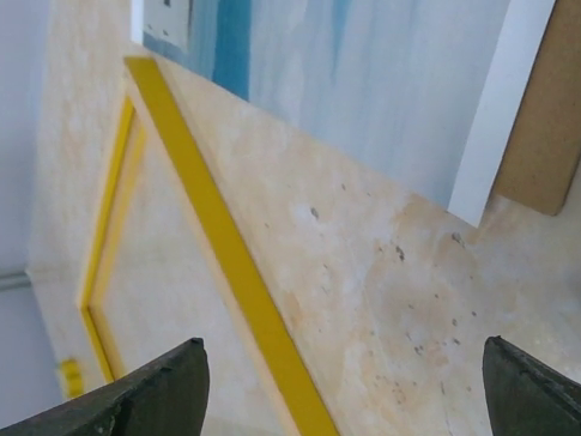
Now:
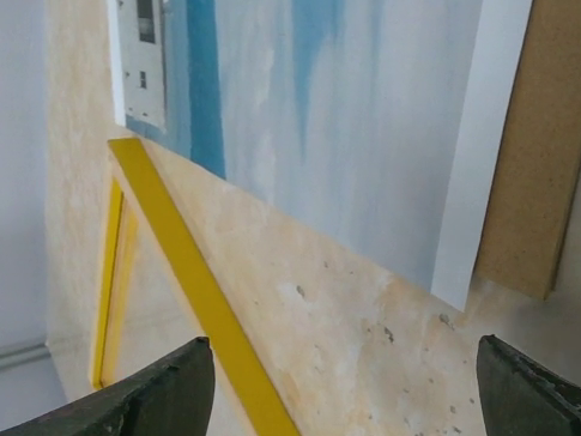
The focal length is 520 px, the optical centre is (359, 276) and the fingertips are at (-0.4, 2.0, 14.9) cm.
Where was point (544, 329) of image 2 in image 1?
[551, 245]
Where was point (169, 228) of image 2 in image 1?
[182, 149]
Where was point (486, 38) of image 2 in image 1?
out of view
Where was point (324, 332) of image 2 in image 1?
[334, 252]
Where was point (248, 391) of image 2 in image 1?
[253, 311]
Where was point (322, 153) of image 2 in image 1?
[354, 76]
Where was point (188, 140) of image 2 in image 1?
[211, 60]
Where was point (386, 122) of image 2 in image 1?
[422, 48]
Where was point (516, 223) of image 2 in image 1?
[538, 144]
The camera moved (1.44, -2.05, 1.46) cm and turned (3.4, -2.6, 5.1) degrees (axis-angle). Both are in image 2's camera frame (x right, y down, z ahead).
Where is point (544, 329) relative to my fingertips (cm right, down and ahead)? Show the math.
Same point in image 1: (551, 245)
Lens distortion: small
Corrected for the turn = (551, 245) rotated by (-3.4, 2.6, -5.1) degrees = (575, 257)
Disparity in y = 257 - 329 = -72 px
Pixels from centre = 257 - 276 = -19 px
Depth = (focal length * move down - pixels from centre * move ahead) / disparity = (520 * (-2.05) - (-19) * 1.46) / (-72) = (-1066 - (-27.74)) / (-72) = -1038.26 / (-72) = 14.4 cm
Right of the camera = (x - centre x) * depth / focal length = (544 - 359) * 14.4 / 520 = 5.1 cm
Down from the camera = (y - centre y) * depth / focal length = (329 - 276) * 14.4 / 520 = 1.5 cm
Offset = (right, down, depth) - fingertips = (5.1, 1.5, 14.4) - (-0.4, 2.0, 14.9) = (5.5, -0.5, -0.5) cm
Between the fingers? no
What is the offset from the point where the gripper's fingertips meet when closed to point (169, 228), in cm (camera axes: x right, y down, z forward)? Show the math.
Same point in image 1: (182, 149)
Lens distortion: small
Corrected for the turn = (182, 149) rotated by (-3.4, 2.6, -5.1) degrees = (201, 198)
Disparity in x = 201 - 169 = 32 px
Pixels from centre = 201 - 359 = -158 px
Depth = (focal length * move right - pixels from centre * move ahead) / disparity = (520 * 1.44 - (-158) * 1.46) / 32 = (748.8 - (-230.68)) / 32 = 979.48 / 32 = 30.6 cm
Right of the camera = (x - centre x) * depth / focal length = (169 - 359) * 30.6 / 520 = -11.2 cm
Down from the camera = (y - centre y) * depth / focal length = (228 - 276) * 30.6 / 520 = -2.8 cm
Offset = (right, down, depth) - fingertips = (-11.2, -2.8, 30.6) - (-0.4, 2.0, 14.9) = (-10.8, -4.8, 15.7) cm
Between the fingers? no
